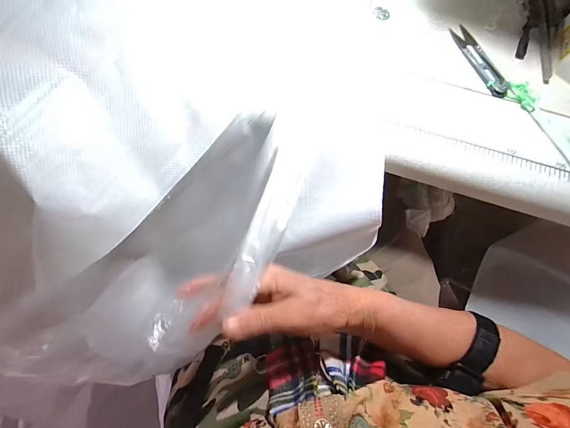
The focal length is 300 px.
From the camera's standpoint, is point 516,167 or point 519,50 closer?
point 516,167

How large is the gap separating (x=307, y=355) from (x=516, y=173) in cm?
28.5

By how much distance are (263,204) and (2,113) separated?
219mm

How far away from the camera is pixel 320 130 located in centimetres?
34.8

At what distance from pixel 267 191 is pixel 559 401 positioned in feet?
0.908

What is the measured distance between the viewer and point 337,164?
0.340 metres

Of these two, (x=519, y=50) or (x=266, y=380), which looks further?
(x=519, y=50)

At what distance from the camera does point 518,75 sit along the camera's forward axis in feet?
1.100

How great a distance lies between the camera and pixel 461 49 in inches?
13.62

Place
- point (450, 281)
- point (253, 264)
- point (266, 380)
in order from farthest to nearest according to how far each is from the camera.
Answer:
1. point (450, 281)
2. point (266, 380)
3. point (253, 264)

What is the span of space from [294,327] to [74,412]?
2.775ft

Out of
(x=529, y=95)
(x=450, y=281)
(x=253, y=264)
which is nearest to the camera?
(x=253, y=264)

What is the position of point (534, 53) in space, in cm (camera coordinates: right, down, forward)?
(28.4, -18.3, 34.3)

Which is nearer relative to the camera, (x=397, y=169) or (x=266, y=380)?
(x=266, y=380)

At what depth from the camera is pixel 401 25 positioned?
0.359m

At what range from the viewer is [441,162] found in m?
0.321

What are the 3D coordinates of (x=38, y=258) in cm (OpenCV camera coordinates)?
(-24.7, 4.5, 30.2)

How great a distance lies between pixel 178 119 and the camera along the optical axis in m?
0.318

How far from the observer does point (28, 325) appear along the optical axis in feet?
1.171

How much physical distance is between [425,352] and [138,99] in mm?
360

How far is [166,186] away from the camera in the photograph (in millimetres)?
326

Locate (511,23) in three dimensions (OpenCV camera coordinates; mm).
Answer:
(266, -223, 353)

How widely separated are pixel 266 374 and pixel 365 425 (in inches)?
4.56
